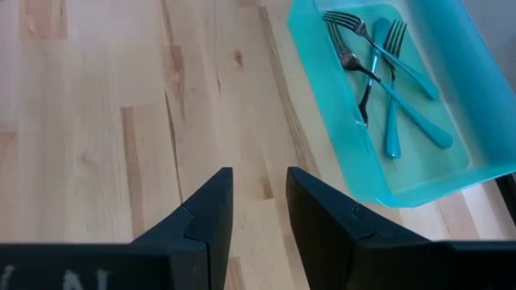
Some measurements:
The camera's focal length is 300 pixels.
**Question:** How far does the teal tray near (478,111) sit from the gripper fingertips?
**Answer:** 352 mm

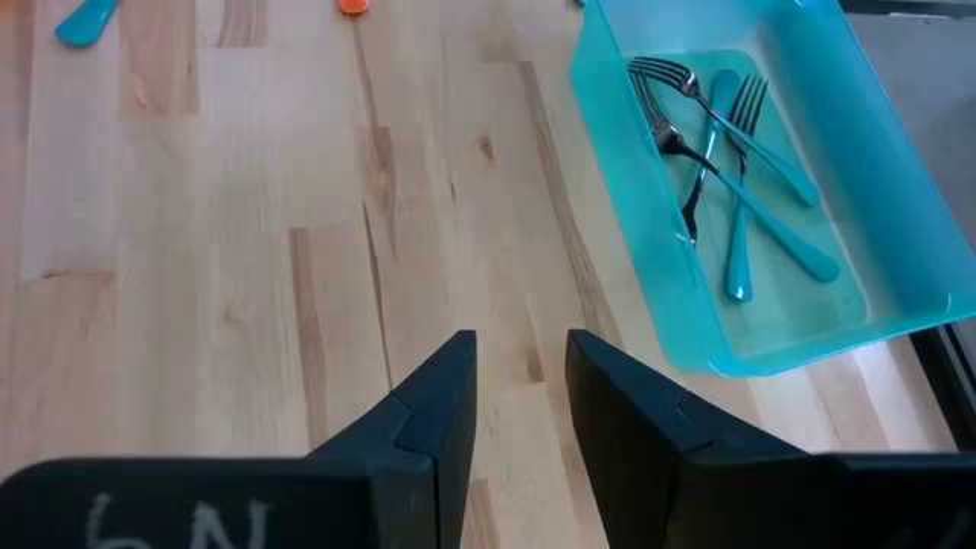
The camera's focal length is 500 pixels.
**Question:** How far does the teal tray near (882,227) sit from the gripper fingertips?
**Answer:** 354 mm

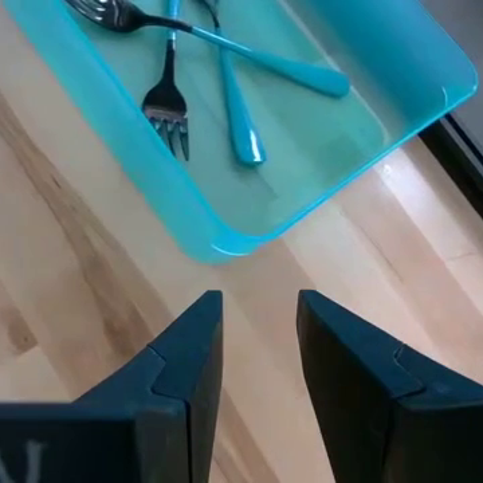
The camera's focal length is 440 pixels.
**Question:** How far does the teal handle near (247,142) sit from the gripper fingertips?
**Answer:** 159 mm

